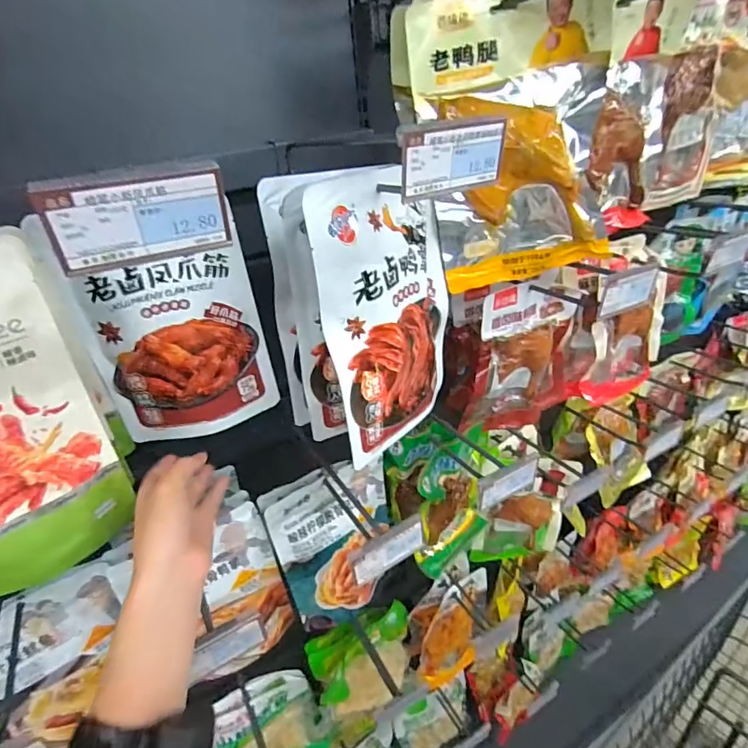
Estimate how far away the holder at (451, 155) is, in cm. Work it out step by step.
Endpoints: (398, 144), (504, 144)
Actual size ≈ 6.7 cm
Size in the image = 504 - 398 = 106 px
Focal length ≈ 460 px
Distance from the camera = focal length × actual size / size in the image = 460 × 6.7 / 106 = 29.1 cm
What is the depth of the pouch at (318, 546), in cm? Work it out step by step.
Endpoints: (333, 465), (332, 623)
Actual size ≈ 20.6 cm
Size in the image = √((333 - 332)² + (623 - 465)²) = 158 px
Distance from the camera = focal length × actual size / size in the image = 460 × 20.6 / 158 = 60.0 cm
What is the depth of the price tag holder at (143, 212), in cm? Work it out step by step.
Endpoints: (43, 226), (224, 196)
Actual size ≈ 8.8 cm
Size in the image = √((224 - 43)² + (226 - 196)²) = 183 px
Distance from the camera = focal length × actual size / size in the image = 460 × 8.8 / 183 = 22.1 cm
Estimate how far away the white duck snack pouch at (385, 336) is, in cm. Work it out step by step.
Endpoints: (355, 171), (399, 440)
Actual size ≈ 25.3 cm
Size in the image = √((399 - 355)² + (440 - 171)²) = 273 px
Distance from the camera = focal length × actual size / size in the image = 460 × 25.3 / 273 = 42.6 cm
